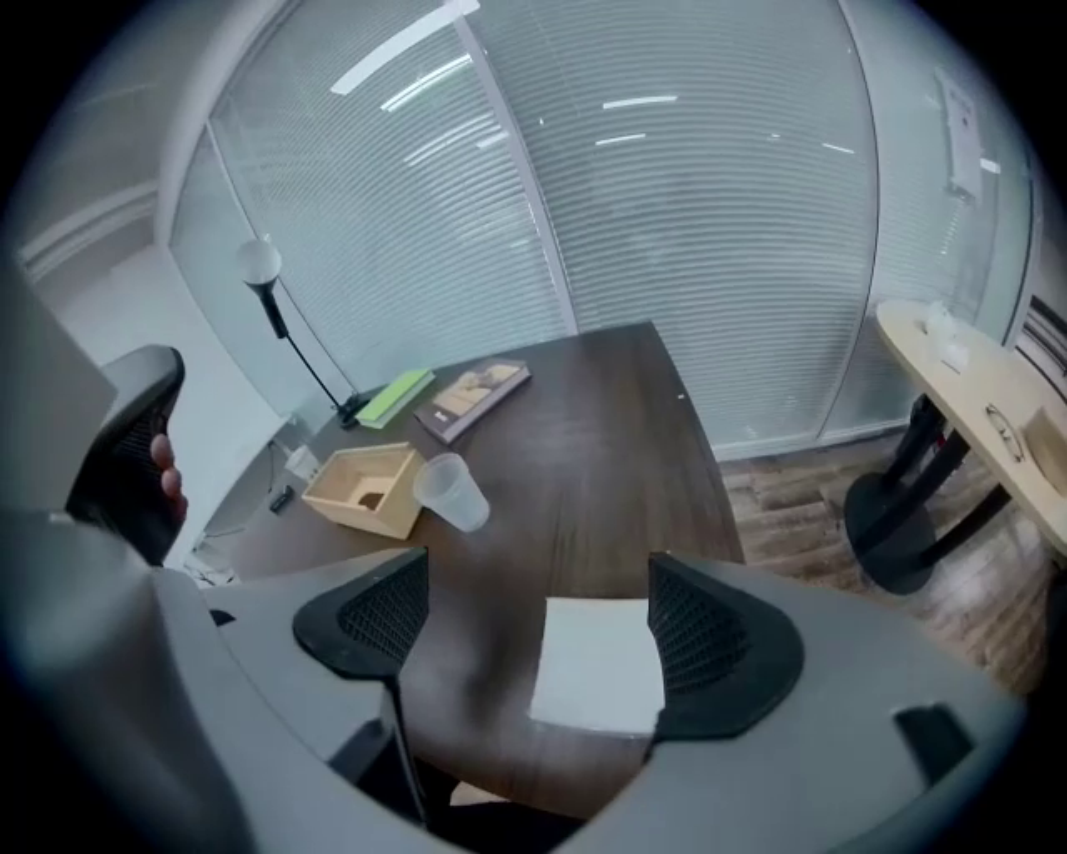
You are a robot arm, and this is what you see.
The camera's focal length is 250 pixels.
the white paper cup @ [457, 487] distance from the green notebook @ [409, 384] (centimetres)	57
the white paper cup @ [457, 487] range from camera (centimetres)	26
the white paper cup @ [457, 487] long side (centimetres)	10
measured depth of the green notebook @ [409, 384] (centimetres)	71
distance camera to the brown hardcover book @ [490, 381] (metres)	0.53
